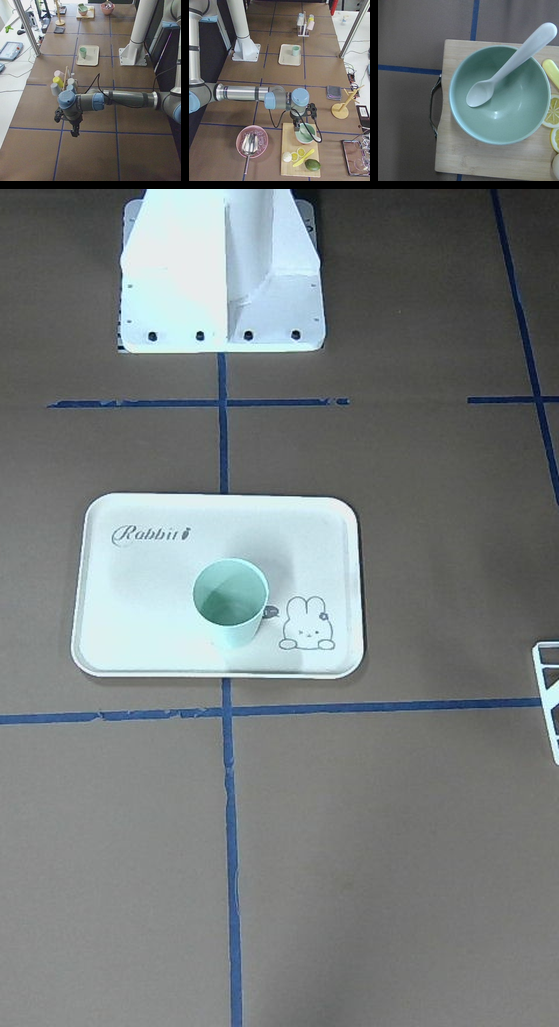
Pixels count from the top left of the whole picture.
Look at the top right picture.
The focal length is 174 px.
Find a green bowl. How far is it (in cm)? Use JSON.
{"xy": [499, 94], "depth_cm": 28.8}
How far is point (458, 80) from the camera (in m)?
0.258
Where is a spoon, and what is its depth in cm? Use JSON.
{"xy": [514, 62], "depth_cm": 23.4}
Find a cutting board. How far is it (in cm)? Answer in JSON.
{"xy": [488, 158], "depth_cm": 31.1}
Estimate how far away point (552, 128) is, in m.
0.306
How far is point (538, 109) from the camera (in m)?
0.242
